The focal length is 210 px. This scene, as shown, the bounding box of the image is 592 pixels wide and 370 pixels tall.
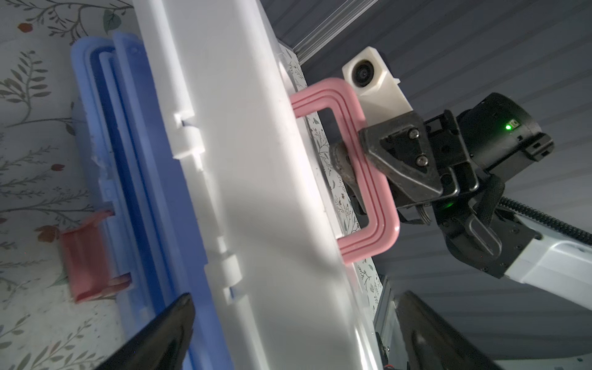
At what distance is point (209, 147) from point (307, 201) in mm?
53

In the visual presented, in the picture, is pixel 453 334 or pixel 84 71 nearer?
pixel 453 334

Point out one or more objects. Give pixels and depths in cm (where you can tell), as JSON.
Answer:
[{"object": "pink latch", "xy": [86, 266]}, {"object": "pink handle", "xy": [384, 205], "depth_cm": 13.1}]

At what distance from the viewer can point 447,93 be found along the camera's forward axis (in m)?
0.512

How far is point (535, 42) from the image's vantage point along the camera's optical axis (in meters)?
0.424

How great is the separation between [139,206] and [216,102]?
8.5 cm

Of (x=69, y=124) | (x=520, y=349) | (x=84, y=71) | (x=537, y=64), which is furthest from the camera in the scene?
(x=520, y=349)

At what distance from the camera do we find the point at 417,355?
0.267 feet

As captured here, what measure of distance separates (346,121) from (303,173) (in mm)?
63

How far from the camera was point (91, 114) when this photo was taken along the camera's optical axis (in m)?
0.123

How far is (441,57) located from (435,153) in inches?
19.31

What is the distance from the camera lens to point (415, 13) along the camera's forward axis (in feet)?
1.705

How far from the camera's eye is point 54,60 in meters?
0.176

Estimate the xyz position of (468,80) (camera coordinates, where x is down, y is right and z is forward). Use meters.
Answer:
(-0.230, 0.405, 0.488)

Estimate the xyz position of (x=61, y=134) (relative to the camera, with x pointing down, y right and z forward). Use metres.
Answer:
(-0.038, -0.188, 0.166)

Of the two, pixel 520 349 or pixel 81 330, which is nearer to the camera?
pixel 81 330

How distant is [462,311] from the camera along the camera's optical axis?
0.572m

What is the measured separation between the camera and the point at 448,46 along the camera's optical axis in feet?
1.632
